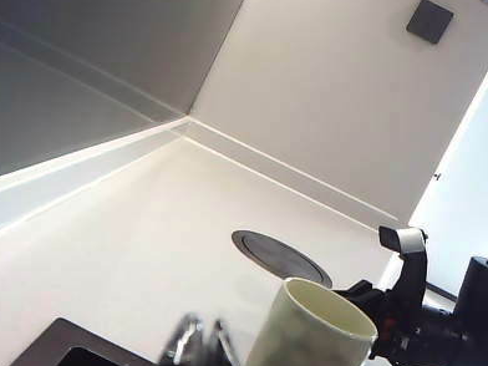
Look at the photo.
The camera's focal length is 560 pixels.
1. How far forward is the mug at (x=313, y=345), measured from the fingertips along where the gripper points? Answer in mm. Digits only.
225
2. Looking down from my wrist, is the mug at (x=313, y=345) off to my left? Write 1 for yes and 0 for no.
0
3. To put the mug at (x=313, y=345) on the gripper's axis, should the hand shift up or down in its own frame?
down
